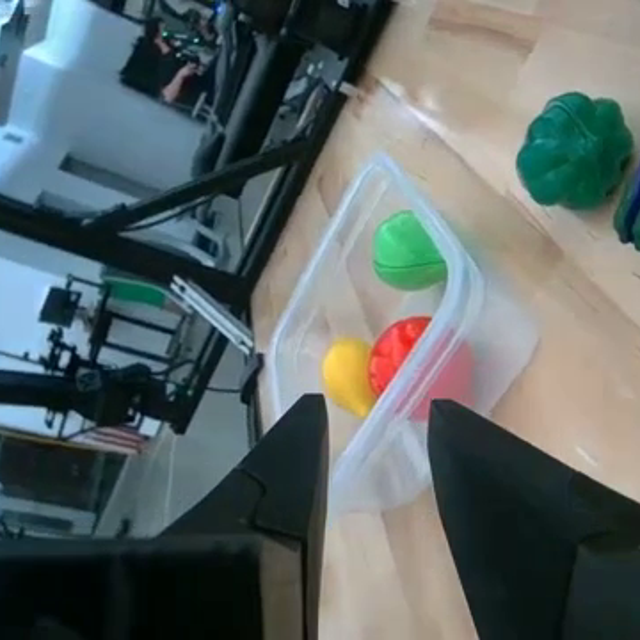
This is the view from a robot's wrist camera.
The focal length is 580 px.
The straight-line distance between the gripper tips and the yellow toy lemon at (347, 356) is 11 in.
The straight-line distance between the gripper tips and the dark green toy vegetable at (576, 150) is 7 in.
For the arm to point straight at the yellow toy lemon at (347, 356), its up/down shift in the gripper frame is 4 in down.
